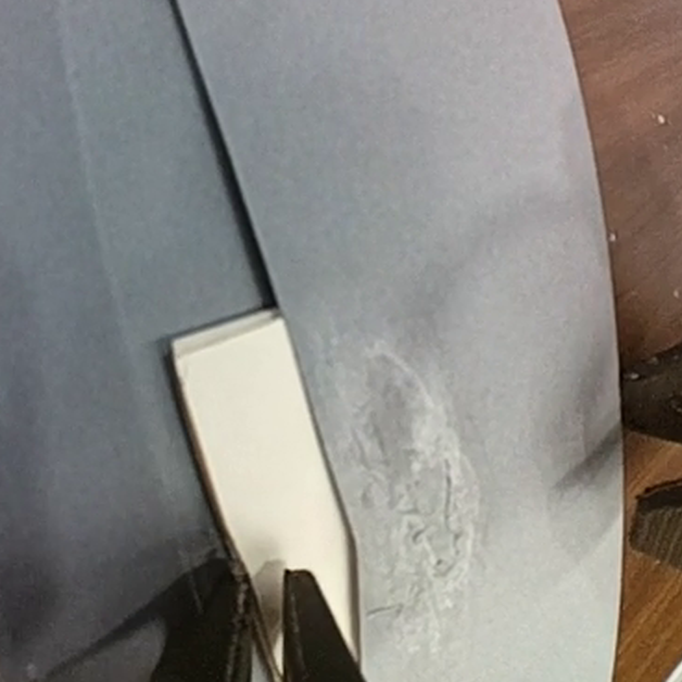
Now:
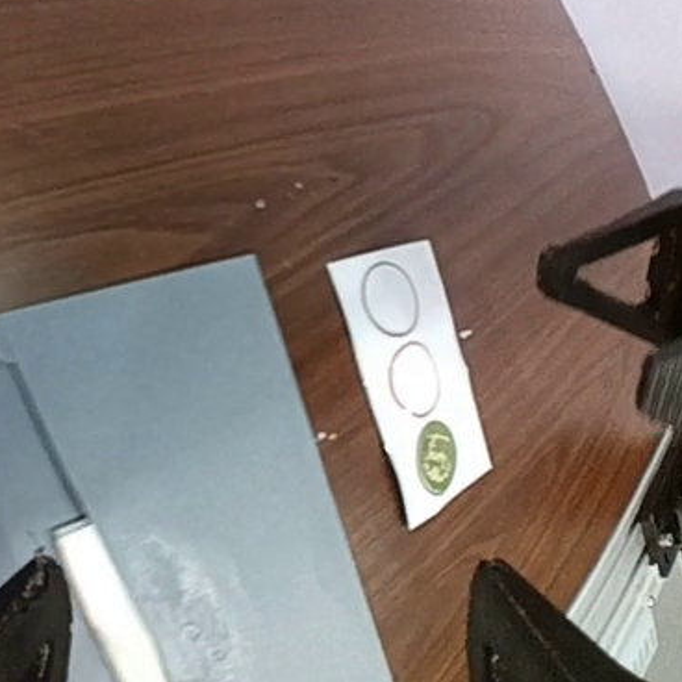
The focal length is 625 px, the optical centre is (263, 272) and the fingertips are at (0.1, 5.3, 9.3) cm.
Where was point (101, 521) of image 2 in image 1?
[298, 308]
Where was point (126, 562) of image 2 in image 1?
[332, 389]
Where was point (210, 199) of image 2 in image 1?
out of view
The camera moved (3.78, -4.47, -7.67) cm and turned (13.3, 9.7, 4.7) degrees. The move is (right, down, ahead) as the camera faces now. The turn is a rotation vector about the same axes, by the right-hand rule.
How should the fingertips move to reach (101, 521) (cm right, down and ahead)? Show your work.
Same point in image 1: (298, 308)
Lens distortion: too large to triangulate
Estimated depth ≈ 16.9 cm
Right of the camera ≈ -4.7 cm
Down from the camera ≈ 7.3 cm
Offset = (right, down, depth) - fingertips = (-4.7, 7.3, 16.9) - (0.1, 5.3, 9.3) = (-4.8, 2.0, 7.6) cm
Between the fingers? no
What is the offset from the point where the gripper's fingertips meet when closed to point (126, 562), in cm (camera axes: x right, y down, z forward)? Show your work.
Same point in image 1: (332, 389)
Lens distortion: too large to triangulate
Estimated depth ≈ 16.9 cm
Right of the camera ≈ -4.0 cm
Down from the camera ≈ 8.6 cm
Offset = (right, down, depth) - fingertips = (-4.0, 8.6, 16.9) - (0.1, 5.3, 9.3) = (-4.1, 3.3, 7.6) cm
Between the fingers? no
